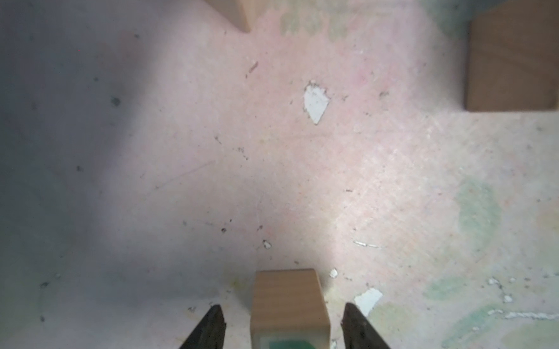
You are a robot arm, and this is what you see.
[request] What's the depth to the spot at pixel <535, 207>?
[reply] Around 9.0 centimetres
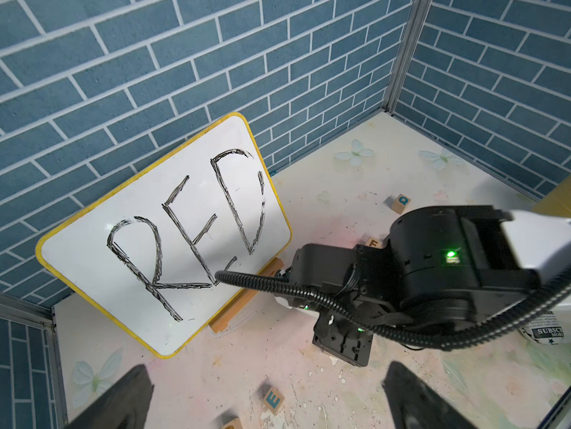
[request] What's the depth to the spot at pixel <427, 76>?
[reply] Around 77.4 centimetres
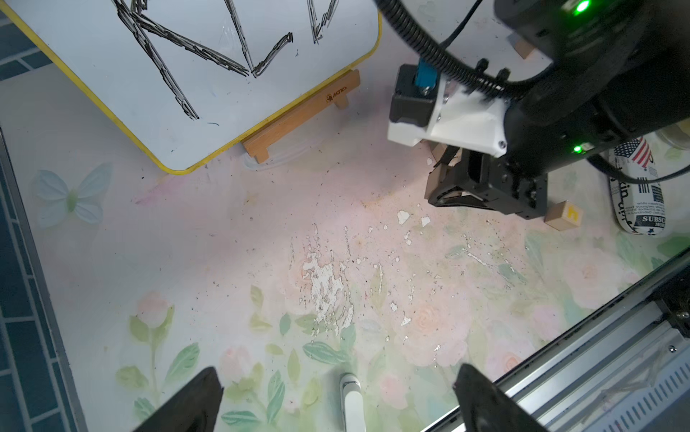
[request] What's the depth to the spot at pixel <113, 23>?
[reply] Around 20.3 centimetres
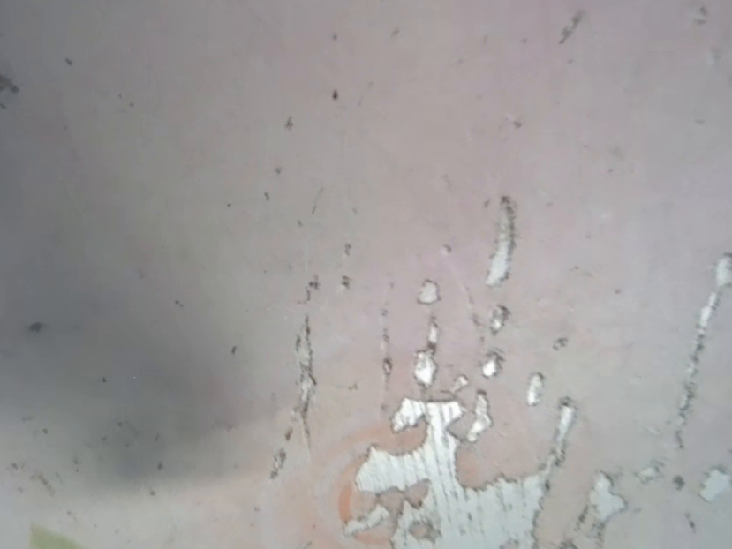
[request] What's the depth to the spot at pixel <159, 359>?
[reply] Around 11.4 centimetres
